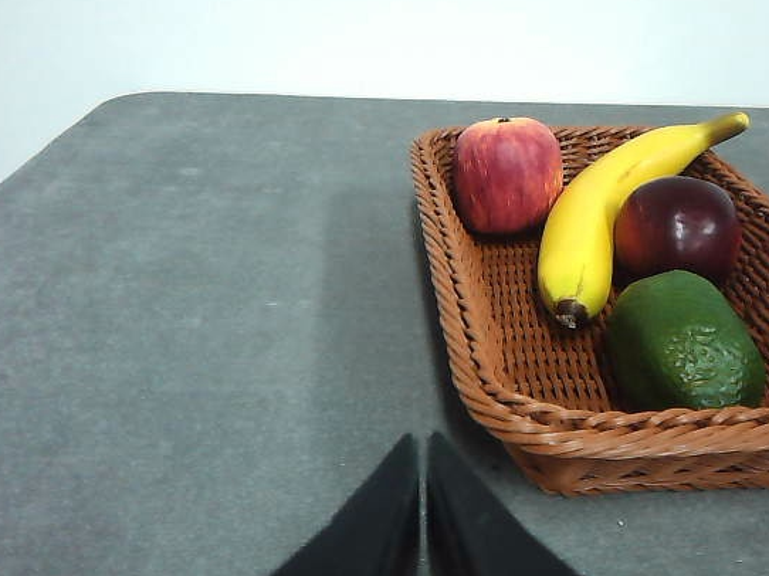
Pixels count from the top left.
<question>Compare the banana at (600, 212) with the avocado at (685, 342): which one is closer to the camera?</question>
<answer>the avocado</answer>
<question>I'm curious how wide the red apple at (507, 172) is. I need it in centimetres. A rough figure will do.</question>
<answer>approximately 7 centimetres</answer>
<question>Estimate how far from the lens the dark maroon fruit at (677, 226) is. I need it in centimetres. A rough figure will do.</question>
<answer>approximately 33 centimetres</answer>
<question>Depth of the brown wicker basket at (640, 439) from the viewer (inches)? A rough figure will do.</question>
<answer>approximately 8 inches</answer>
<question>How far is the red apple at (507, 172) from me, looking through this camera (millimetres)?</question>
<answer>approximately 373 millimetres</answer>
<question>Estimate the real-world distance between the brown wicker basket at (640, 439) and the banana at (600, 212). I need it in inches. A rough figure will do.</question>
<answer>approximately 7 inches</answer>
